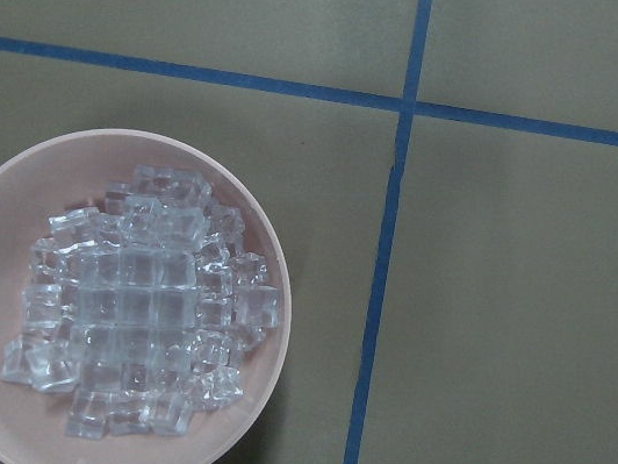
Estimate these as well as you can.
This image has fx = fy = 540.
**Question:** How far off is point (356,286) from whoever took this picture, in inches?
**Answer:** 15.4 inches

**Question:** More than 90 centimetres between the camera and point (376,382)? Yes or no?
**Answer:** no

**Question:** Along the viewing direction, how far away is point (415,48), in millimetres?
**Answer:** 396 millimetres

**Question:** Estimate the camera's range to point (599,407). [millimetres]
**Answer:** 377 millimetres

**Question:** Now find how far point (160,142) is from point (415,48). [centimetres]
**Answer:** 20.4 centimetres

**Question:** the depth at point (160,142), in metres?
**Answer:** 0.308 metres

